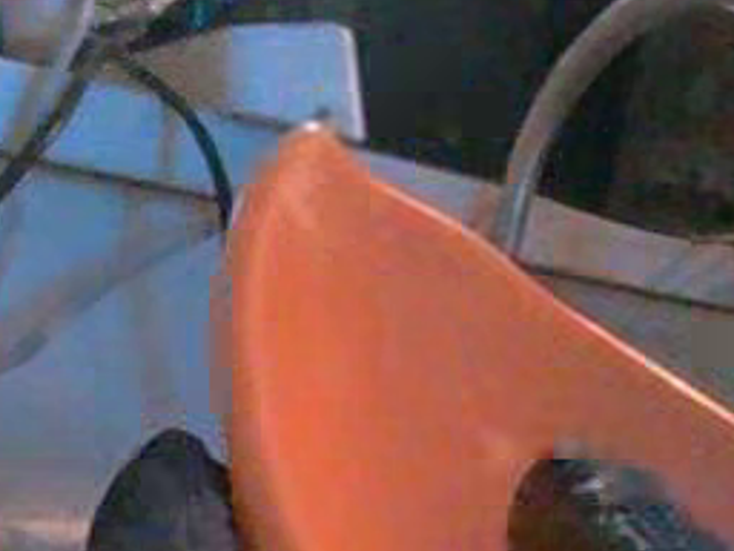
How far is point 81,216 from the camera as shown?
1.601ft

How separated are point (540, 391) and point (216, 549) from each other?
4.87 inches

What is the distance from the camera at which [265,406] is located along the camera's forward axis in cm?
9.7

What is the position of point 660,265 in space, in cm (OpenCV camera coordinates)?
(16.6, -0.4, 68.1)

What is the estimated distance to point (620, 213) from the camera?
0.694m

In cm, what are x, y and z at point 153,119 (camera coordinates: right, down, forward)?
(-9.0, -6.4, 49.2)

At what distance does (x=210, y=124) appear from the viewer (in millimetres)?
498

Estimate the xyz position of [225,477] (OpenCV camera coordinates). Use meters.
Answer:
(-0.012, 0.016, 0.093)

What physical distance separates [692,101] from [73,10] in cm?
39.7

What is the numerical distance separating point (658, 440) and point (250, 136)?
0.322 metres

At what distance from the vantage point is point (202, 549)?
7.8 cm

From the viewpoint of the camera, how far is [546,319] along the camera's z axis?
7.80 inches

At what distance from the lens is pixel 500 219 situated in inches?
22.64

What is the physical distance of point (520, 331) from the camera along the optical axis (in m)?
0.194

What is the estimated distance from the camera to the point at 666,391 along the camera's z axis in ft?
0.714
